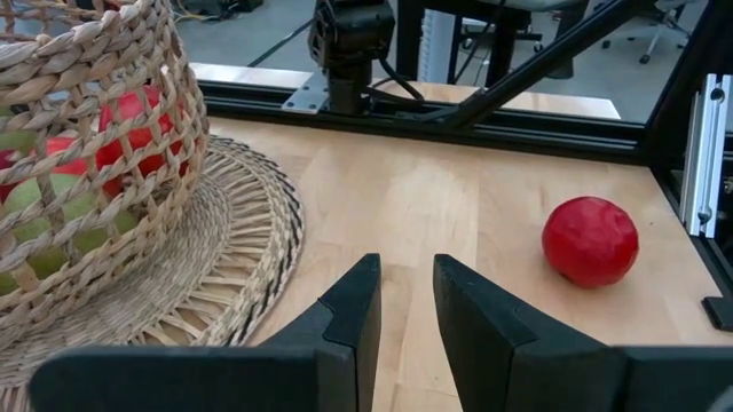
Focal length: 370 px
1. To move the pear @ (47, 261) toward the middle of the image, do I slide it left or right?
1: right
2: left
1
2. Suppose two copies of the red apple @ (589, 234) slid sideways at the same speed in opposite directions. Which way, left or right, is the one that exits the photo last going?
1: left
2: right
1
3. If a vertical line swept across the image from left to right, which would it hit last: the pear or the red apple?
1: the pear
2: the red apple
2
